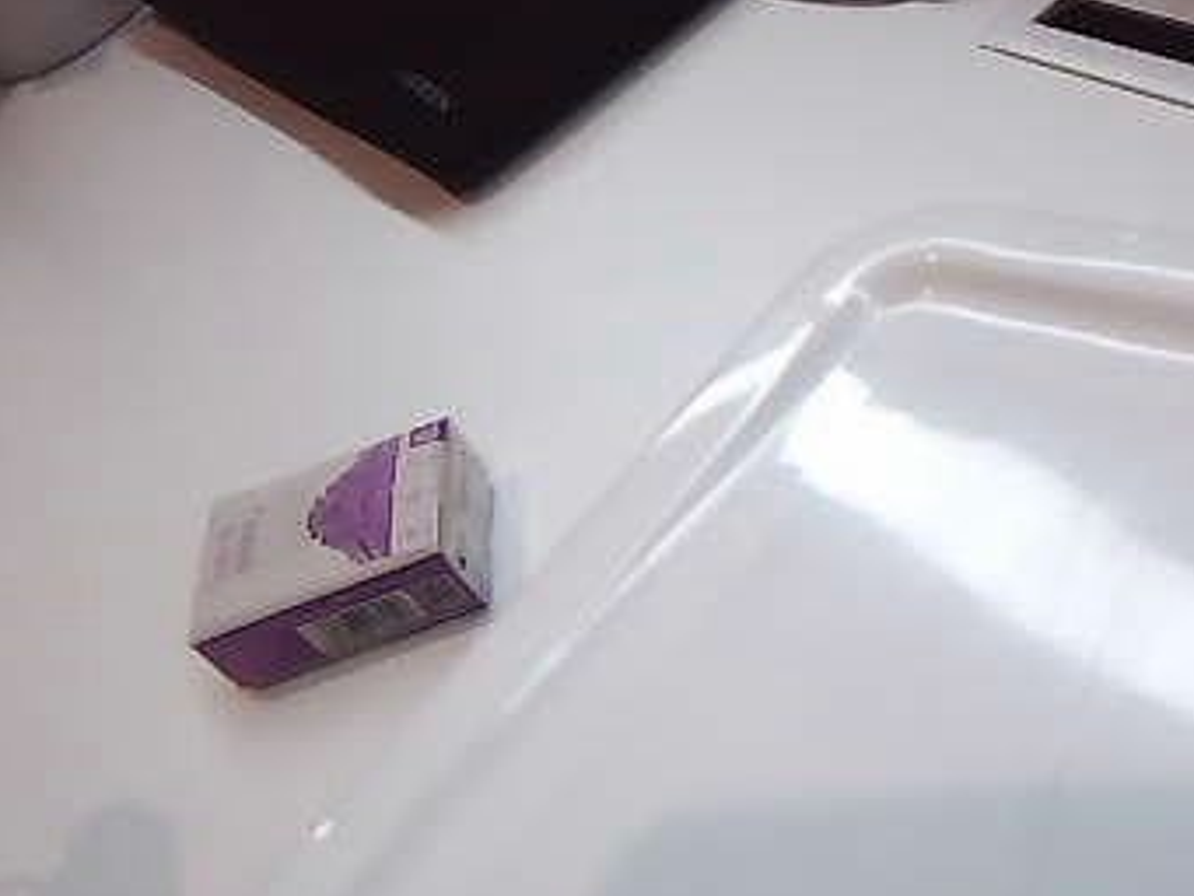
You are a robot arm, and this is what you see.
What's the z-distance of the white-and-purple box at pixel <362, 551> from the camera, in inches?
15.8

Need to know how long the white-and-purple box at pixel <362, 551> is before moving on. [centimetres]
8.1

